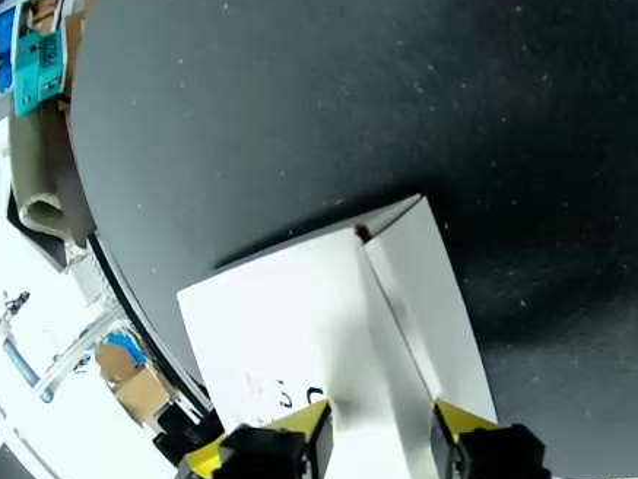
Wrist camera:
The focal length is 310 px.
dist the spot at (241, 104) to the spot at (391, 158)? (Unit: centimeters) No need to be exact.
About 9 centimeters.
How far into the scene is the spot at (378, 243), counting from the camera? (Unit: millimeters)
About 90 millimeters.
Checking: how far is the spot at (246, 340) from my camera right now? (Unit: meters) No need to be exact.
About 0.15 meters.
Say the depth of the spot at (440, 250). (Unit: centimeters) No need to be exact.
About 11 centimeters.
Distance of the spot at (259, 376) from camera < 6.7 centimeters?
No.
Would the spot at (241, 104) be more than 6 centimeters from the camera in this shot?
Yes.
